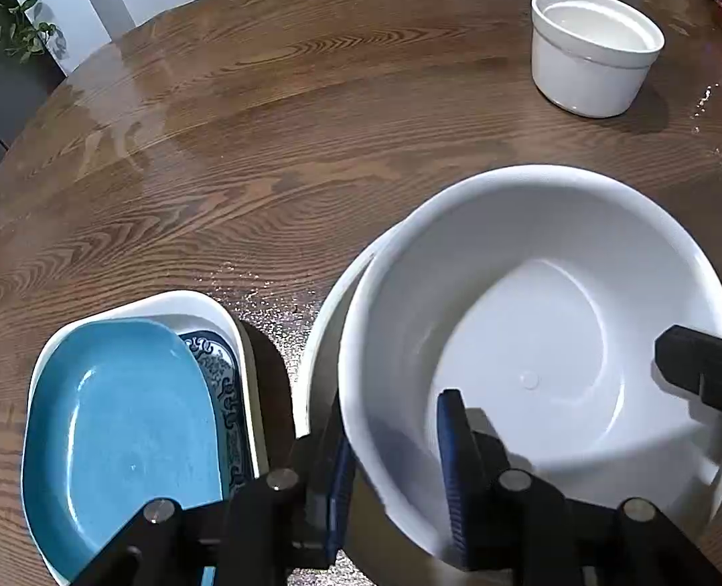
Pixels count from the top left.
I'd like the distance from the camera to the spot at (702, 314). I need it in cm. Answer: 9.4
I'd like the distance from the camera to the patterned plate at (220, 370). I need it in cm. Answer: 17.4
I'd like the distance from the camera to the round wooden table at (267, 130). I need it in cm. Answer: 25.7
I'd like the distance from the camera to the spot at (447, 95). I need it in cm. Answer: 24.4
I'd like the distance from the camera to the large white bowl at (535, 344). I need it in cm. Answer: 13.9
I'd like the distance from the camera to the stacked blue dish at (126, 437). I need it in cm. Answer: 16.6
